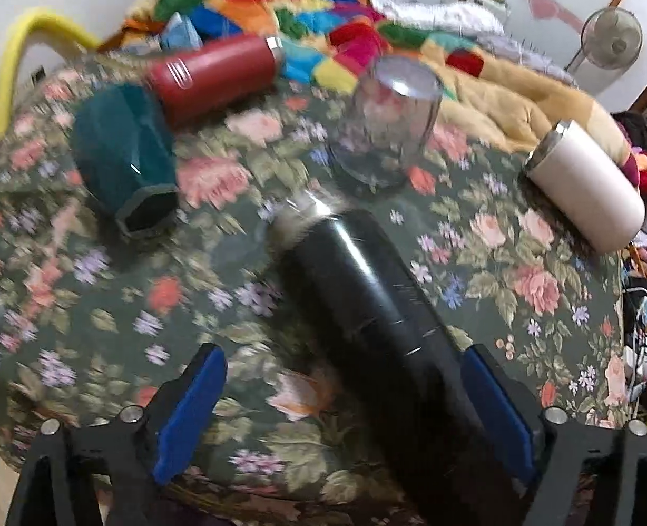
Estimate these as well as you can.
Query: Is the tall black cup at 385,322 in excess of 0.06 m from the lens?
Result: Yes.
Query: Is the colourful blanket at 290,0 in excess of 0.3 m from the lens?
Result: Yes.
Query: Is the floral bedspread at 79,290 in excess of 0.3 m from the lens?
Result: No.
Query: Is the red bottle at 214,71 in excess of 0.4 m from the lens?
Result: No.
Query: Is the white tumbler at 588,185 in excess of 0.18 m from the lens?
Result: Yes.
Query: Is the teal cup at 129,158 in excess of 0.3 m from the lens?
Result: No.
